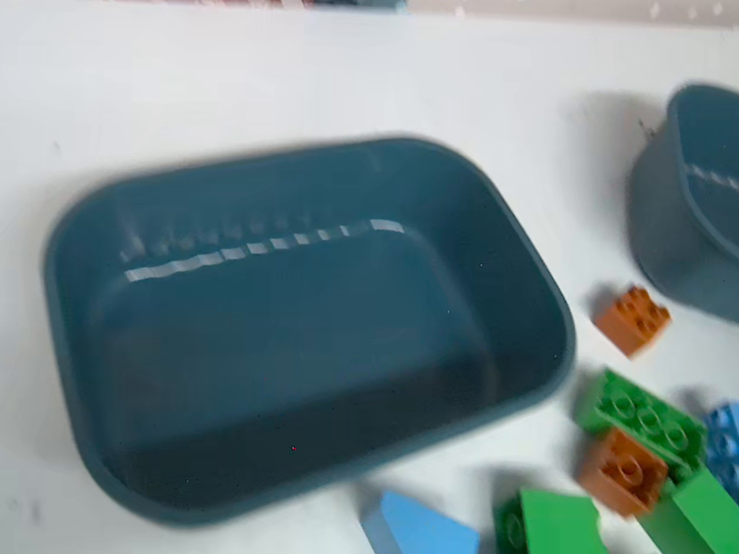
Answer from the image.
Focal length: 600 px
Compared with the spot at 649,58, is the spot at 298,553 farther from the camera? -> no
Next, the distance between the spot at 681,437 and the spot at 649,58. Measure in centimeters. -> approximately 38.5 cm
Which sits further from the lens, the spot at 212,76 or the spot at 681,437? -> the spot at 212,76
Depth of the spot at 477,223 from the viewer (centimeters)? -> approximately 36.5 cm
